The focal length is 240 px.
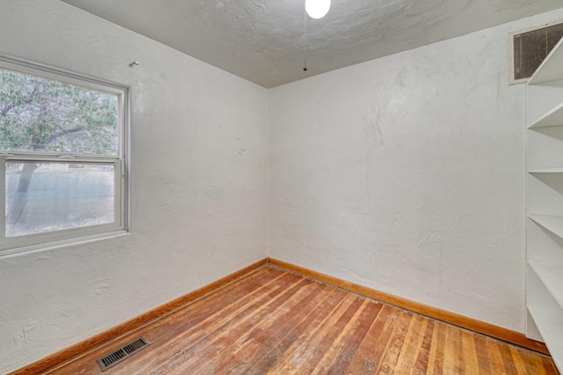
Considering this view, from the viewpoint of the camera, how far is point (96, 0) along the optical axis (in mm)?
1618

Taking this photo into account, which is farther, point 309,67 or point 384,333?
point 309,67

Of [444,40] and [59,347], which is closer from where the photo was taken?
[59,347]

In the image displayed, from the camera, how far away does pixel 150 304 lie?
2.12 m

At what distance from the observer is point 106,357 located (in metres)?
1.69

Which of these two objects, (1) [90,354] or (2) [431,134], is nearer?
(1) [90,354]

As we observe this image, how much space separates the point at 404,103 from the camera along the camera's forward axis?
223cm

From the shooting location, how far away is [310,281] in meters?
2.82

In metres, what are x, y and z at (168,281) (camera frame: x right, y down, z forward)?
(-1.05, 0.88, 2.25)

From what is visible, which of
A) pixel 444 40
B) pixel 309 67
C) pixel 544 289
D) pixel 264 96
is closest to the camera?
pixel 544 289

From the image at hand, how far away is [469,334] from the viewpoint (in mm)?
1878

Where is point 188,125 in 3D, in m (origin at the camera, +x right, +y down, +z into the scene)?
(-0.92, -0.62, 2.39)

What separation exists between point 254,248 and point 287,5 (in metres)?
2.59

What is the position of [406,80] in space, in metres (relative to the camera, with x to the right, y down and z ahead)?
(1.18, -1.01, 2.21)

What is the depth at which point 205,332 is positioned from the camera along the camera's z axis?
195 centimetres

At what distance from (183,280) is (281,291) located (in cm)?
101

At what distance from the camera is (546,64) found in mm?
1402

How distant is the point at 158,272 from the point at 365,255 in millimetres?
2028

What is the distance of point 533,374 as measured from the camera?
1.49 m

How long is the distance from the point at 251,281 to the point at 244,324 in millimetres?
785

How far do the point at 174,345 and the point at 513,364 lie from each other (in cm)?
239

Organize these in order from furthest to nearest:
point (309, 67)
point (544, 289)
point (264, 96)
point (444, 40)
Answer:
1. point (264, 96)
2. point (309, 67)
3. point (444, 40)
4. point (544, 289)

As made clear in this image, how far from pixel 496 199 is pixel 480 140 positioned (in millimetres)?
484
